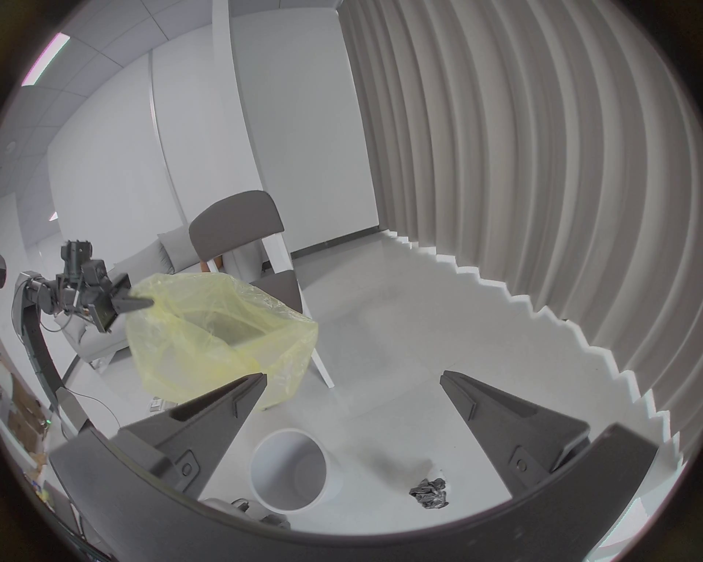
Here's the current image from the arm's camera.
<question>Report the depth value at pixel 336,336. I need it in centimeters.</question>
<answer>Roughly 101 cm.</answer>
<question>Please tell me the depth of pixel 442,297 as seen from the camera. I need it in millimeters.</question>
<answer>Roughly 1095 mm.</answer>
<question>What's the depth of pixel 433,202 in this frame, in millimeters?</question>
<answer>Roughly 1375 mm.</answer>
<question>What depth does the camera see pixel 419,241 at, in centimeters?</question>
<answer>Roughly 163 cm.</answer>
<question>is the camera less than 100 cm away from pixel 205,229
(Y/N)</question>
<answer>Y.</answer>
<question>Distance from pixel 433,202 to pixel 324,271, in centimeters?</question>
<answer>Roughly 108 cm.</answer>
